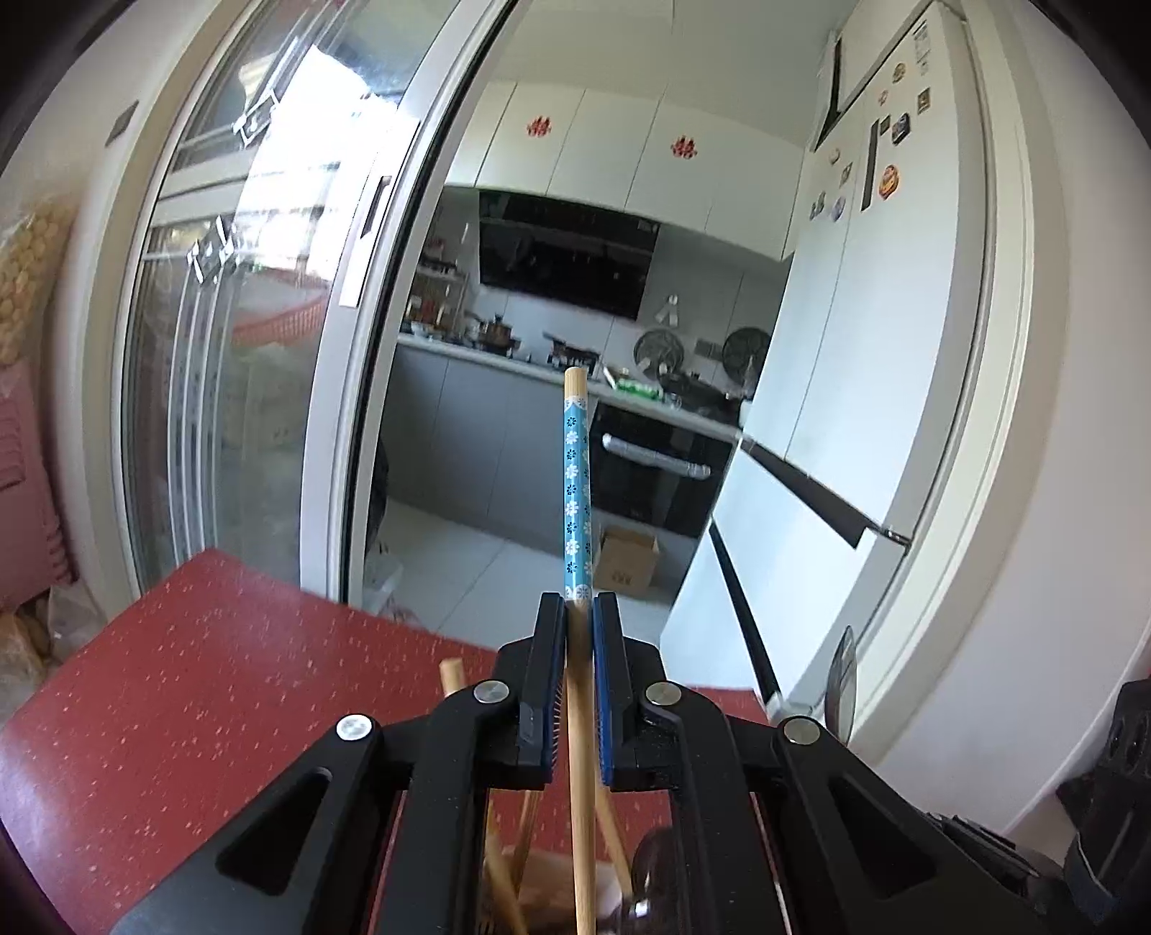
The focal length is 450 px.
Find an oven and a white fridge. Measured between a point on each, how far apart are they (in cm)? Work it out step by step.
Oven: pixel (657, 475), depth ≈ 187.7 cm
White fridge: pixel (836, 462), depth ≈ 63.2 cm
Gap across the image ≈ 8.9 cm
Depth gap = 187.7 - 63.2 = 124.5 cm
Distance = √(gap across the image² + depth gap²) = √(8.9² + 124.5²) = 124.8 cm
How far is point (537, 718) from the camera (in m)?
0.07
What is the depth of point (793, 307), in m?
1.06
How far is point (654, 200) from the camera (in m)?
1.66
